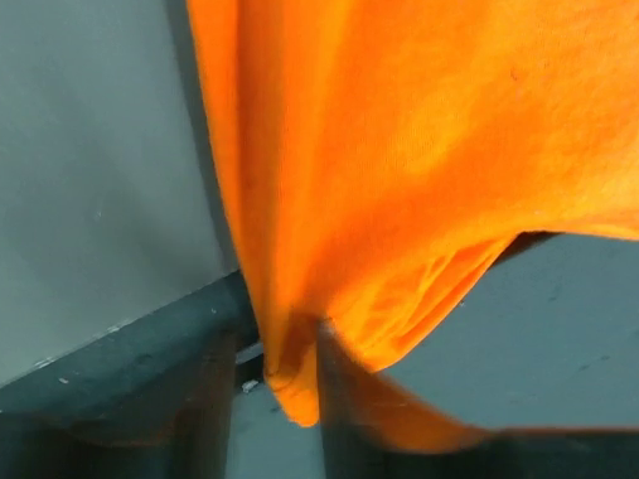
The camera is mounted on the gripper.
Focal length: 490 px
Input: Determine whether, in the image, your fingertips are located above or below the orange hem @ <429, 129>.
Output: The fingertips appear below the orange hem @ <429, 129> in the image.
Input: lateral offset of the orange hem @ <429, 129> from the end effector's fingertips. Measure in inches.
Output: From here, 1.5 inches right.
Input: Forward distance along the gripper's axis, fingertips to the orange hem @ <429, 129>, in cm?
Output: 2.6 centimetres from the fingertips.
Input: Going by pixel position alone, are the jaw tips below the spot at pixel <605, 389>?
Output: No.
